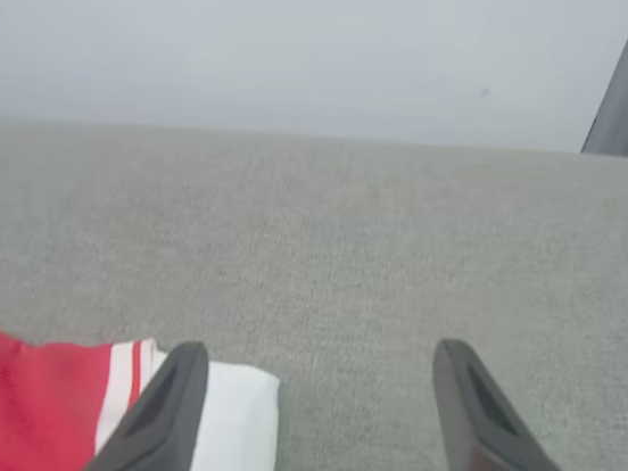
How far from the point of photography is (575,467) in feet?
0.707

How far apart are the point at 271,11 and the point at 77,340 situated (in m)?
0.336

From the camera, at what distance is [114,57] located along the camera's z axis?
0.514 m

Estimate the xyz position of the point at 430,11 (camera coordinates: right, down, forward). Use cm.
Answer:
(9.6, -18.4, 47.2)

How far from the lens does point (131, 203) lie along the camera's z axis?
1.040 feet

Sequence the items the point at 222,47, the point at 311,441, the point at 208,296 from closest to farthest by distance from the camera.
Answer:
the point at 311,441
the point at 208,296
the point at 222,47

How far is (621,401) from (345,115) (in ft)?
1.223

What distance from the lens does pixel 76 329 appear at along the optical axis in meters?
0.253

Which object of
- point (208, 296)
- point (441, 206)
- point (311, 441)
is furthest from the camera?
point (441, 206)

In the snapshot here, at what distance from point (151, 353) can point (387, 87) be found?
0.368 m

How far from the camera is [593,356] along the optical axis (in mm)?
253

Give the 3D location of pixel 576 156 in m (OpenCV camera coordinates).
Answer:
(0.171, -0.051, 0.370)

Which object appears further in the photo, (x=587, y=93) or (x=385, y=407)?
(x=587, y=93)

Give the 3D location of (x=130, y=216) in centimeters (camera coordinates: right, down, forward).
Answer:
(-10.1, -1.0, 30.9)

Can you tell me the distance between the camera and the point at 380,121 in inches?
21.49

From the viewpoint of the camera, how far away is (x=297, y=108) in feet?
1.779

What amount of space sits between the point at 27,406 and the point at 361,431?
128 mm

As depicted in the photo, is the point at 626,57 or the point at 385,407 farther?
the point at 626,57

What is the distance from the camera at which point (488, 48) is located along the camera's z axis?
493 millimetres

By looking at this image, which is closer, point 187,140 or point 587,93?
point 187,140

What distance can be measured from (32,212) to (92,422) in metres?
0.156

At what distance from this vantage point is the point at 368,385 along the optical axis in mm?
237

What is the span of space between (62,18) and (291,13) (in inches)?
7.92
